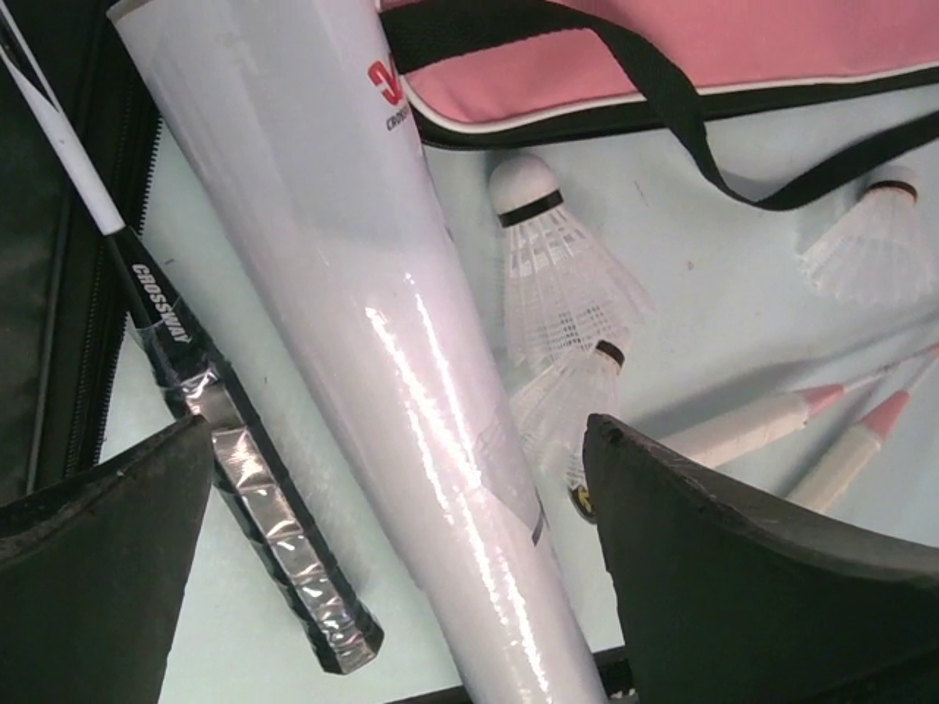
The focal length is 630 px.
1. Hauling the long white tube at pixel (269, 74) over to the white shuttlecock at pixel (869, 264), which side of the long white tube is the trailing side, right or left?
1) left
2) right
1
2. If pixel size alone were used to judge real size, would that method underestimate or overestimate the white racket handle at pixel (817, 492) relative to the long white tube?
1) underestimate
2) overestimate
1
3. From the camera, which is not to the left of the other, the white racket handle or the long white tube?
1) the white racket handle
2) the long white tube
1
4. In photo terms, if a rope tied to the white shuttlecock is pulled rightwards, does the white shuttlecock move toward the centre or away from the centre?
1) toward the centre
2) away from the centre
2
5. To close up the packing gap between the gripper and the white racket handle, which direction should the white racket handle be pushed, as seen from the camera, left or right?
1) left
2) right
1
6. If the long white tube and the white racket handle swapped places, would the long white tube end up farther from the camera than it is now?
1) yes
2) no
1
